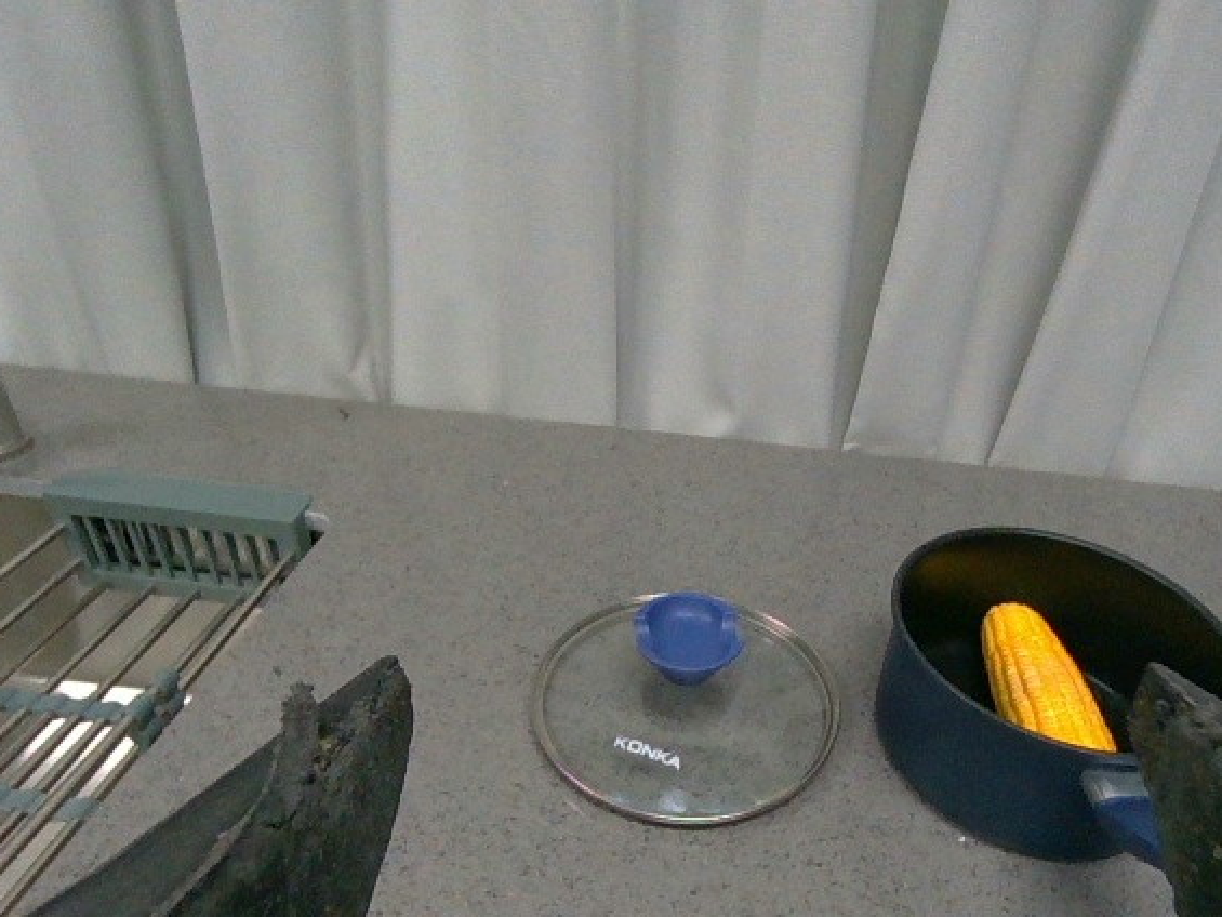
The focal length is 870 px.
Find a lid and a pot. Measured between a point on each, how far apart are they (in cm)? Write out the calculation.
Lid: at (682, 708), depth ≈ 47.8 cm
Pot: at (1034, 794), depth ≈ 38.1 cm
Offset in the image plane ≈ 15.8 cm
Depth offset = 47.8 - 38.1 = 9.7 cm
Total distance = sqrt(offset in the image plane^2 + depth offset^2) = sqrt(15.8^2 + 9.7^2) = 18.5 cm
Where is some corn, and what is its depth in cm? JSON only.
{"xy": [1043, 693], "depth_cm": 41.8}
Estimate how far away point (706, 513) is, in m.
0.65
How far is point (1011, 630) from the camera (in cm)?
47.0
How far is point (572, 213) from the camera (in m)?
0.65
